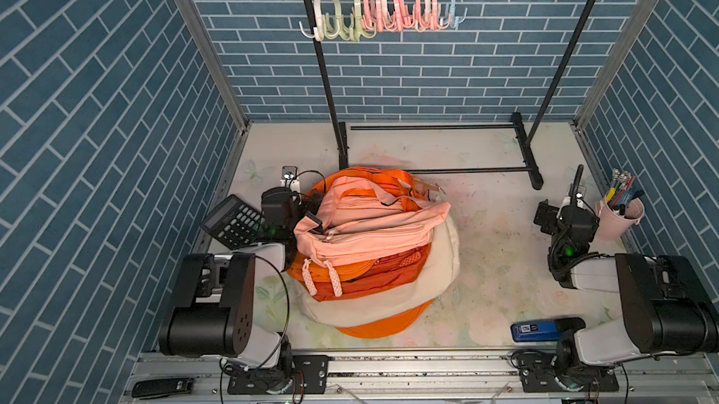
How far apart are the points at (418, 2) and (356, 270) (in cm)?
57.3
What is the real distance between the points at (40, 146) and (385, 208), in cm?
63.9
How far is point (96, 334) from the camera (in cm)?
65.8
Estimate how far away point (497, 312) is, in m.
0.84
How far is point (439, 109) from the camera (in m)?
1.23
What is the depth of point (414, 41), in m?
1.03
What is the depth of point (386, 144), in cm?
117.8
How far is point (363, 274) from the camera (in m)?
0.75
